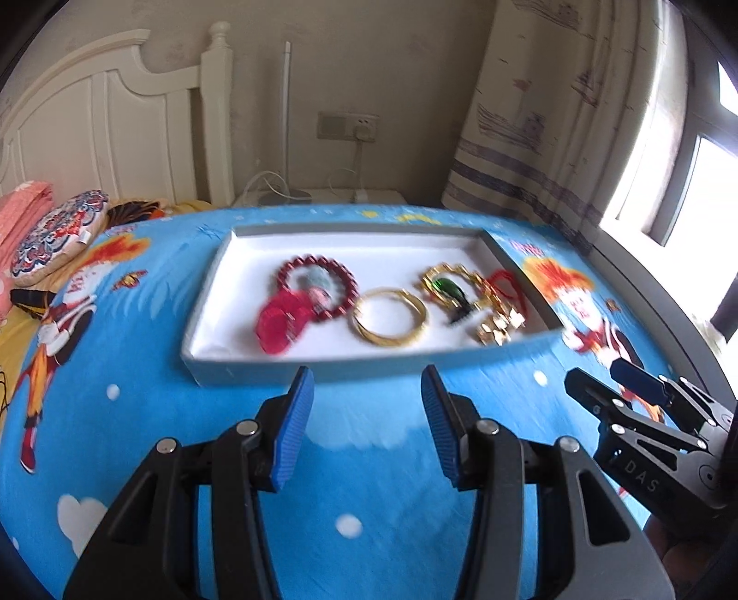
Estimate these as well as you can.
From the lens, the red flower clip at pixel (282, 319) is about 7.1 in away.
From where the picture was taken, the green pendant at pixel (445, 286) is about 10.2 in away.
Of the pair the gold ornament at pixel (498, 326) and the grey tray at pixel (323, 370), the one farther out is the gold ornament.
Along the camera's viewing axis, the spot at (392, 266) is 11.4 in out.
